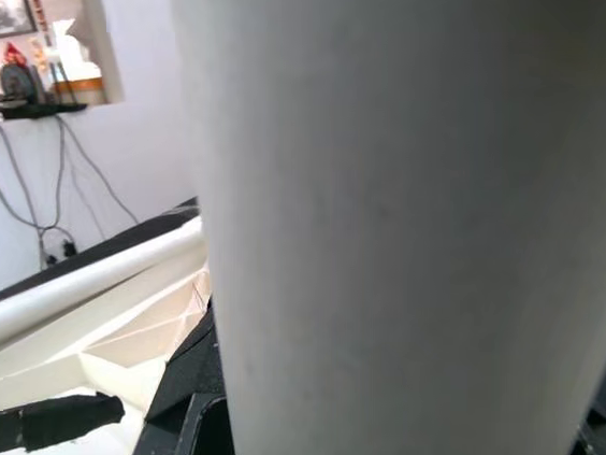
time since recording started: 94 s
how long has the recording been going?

It's been going for 94 s.

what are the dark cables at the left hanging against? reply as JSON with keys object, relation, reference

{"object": "dark cables", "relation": "against", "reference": "pale wall"}

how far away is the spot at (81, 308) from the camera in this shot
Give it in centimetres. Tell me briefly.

47.1 centimetres from the camera.

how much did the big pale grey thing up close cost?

can't tell from a photo

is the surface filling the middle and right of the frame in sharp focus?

No, it's soft and blurry with hardly any detail showing.

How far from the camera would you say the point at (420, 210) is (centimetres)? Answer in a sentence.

The depth is 4.4 centimetres.

